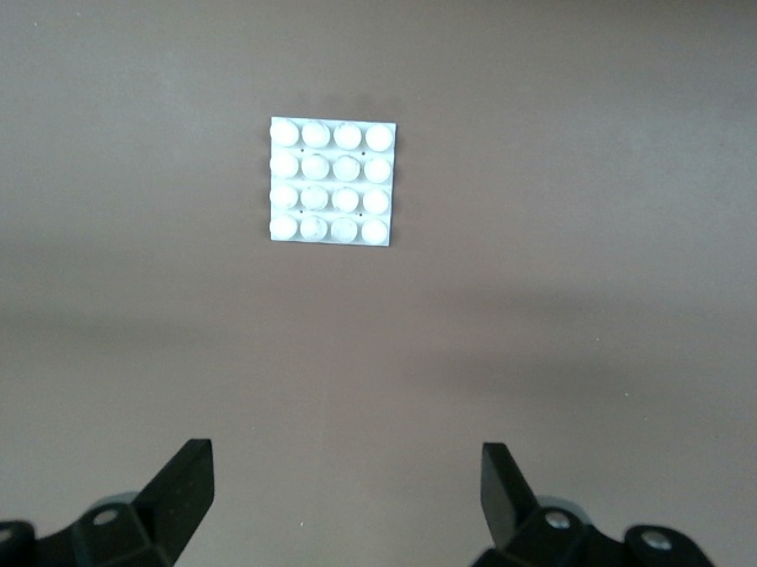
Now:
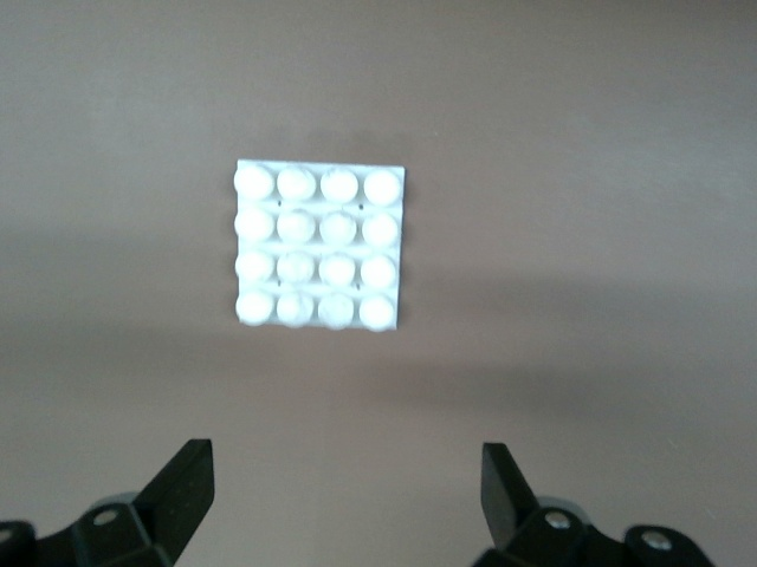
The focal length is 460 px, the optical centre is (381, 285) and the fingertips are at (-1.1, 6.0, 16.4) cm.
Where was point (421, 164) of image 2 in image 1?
[409, 122]
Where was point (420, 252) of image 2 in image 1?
[408, 188]
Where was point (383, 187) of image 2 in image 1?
[380, 138]
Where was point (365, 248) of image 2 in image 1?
[366, 184]
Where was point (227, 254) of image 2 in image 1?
[262, 189]
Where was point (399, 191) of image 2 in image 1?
[391, 142]
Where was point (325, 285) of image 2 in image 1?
[336, 211]
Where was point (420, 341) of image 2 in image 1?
[408, 261]
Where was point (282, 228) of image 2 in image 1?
[305, 168]
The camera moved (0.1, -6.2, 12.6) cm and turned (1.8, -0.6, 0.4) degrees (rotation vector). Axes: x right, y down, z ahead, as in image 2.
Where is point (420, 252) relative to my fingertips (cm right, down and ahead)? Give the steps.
In image 1: (408, 188)
Lens distortion: small
Without the rotation = (408, 188) rotated by (-1.8, 0.6, -0.4) degrees = (412, 203)
Parallax in y = 203 - 252 = -49 px
Pixels from centre = 203 - 285 = -82 px
Depth = (focal length * move down - pixels from centre * move ahead) / parallax = (460 * (-6.2) - (-82) * 12.6) / (-49) = (-2852 - (-1033.2)) / (-49) = -1818.8 / (-49) = 37.1 cm
Right of the camera = (x - centre x) * depth / focal length = (420 - 381) * 37.1 / 460 = 3.1 cm
Down from the camera = (y - centre y) * depth / focal length = (252 - 285) * 37.1 / 460 = -2.7 cm
Offset = (right, down, depth) - fingertips = (3.1, -2.7, 37.1) - (-1.1, 6.0, 16.4) = (4.2, -8.7, 20.7) cm
Is that point where the fingertips would close? no
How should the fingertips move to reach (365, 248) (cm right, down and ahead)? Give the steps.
In image 1: (366, 184)
Lens distortion: small
Without the rotation = (366, 184) rotated by (-1.8, 0.6, -0.4) degrees = (370, 199)
Parallax in y = 199 - 248 = -49 px
Pixels from centre = 199 - 285 = -86 px
Depth = (focal length * move down - pixels from centre * move ahead) / parallax = (460 * (-6.2) - (-86) * 12.6) / (-49) = (-2852 - (-1083.6)) / (-49) = -1768.4 / (-49) = 36.1 cm
Right of the camera = (x - centre x) * depth / focal length = (365 - 381) * 36.1 / 460 = -1.3 cm
Down from the camera = (y - centre y) * depth / focal length = (248 - 285) * 36.1 / 460 = -2.9 cm
Offset = (right, down, depth) - fingertips = (-1.3, -2.9, 36.1) - (-1.1, 6.0, 16.4) = (-0.2, -8.9, 19.7) cm
Is that point where the fingertips would close? no
